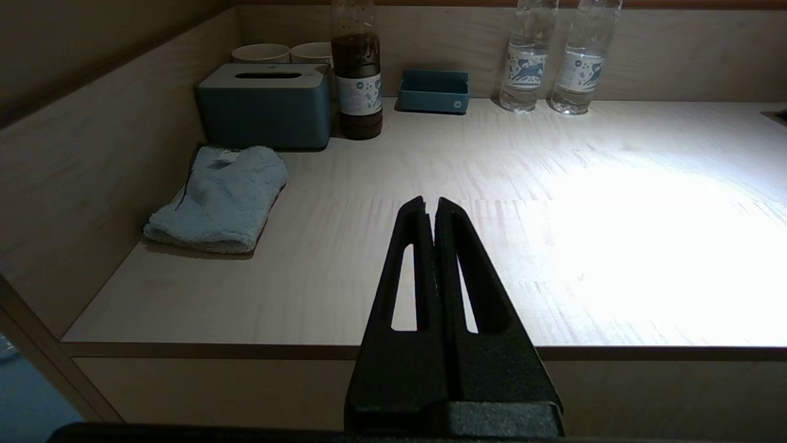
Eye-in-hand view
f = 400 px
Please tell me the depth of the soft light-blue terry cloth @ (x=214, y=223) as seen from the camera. Around 39.1 centimetres.
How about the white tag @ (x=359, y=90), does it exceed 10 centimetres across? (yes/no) No.
